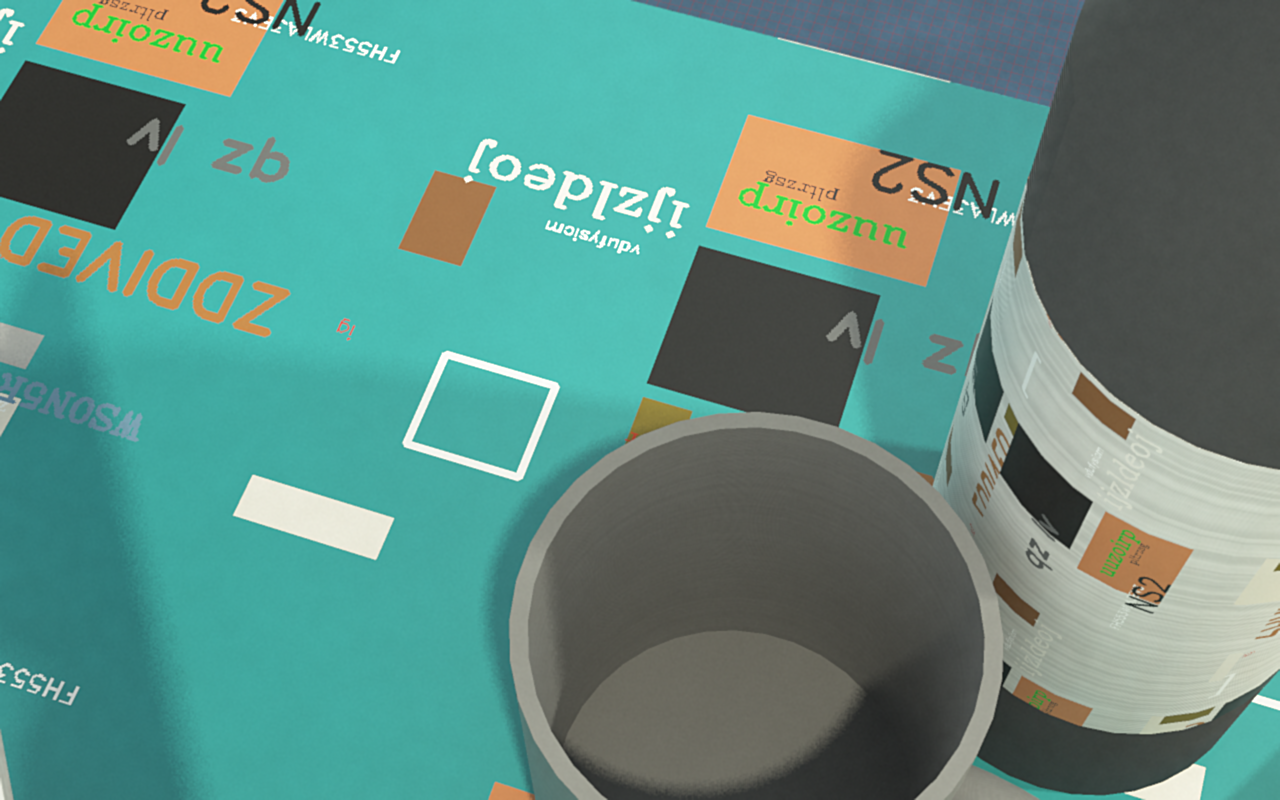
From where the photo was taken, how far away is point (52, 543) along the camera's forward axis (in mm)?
412

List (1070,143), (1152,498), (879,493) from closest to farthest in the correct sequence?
1. (1070,143)
2. (1152,498)
3. (879,493)

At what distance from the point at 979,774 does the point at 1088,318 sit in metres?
0.087

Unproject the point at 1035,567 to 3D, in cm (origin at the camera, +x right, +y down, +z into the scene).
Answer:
(6.7, 2.8, 31.0)

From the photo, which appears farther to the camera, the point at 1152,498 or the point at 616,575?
the point at 616,575

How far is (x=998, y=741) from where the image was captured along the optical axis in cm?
37.4

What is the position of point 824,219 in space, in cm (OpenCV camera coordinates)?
(4.6, -4.5, 45.4)

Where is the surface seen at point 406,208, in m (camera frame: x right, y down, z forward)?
(-0.058, -0.047, 0.456)

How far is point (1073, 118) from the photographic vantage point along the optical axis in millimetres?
240

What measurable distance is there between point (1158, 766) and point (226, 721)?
0.636 feet

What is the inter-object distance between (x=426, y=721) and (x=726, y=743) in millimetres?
64

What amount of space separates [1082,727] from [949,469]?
0.058 meters

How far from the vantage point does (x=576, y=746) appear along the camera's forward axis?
38.5 centimetres

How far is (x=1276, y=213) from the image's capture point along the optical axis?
21.6 cm

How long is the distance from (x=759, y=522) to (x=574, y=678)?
5.3 cm

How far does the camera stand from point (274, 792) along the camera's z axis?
1.261ft

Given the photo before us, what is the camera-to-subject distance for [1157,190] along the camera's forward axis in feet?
0.742

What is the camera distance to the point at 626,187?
0.458 m

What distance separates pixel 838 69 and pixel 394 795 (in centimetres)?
21.8

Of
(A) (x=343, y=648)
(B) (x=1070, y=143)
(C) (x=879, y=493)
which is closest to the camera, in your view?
(B) (x=1070, y=143)

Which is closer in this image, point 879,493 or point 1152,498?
point 1152,498

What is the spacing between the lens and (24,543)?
0.412m
